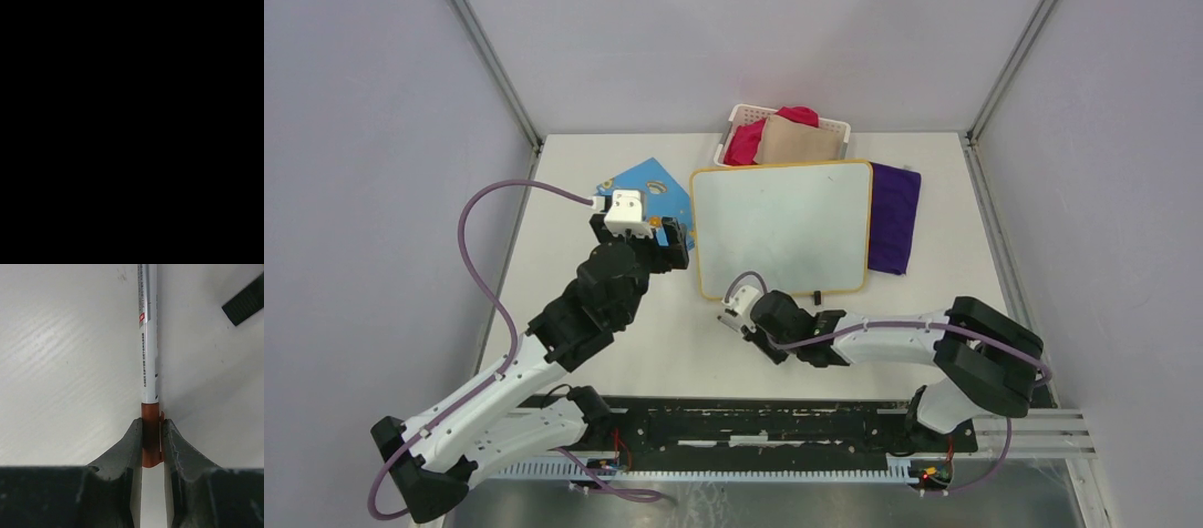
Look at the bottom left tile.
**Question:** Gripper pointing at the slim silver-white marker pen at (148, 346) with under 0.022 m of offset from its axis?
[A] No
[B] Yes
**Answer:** A

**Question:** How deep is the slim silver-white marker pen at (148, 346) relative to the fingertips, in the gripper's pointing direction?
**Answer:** 26 mm.

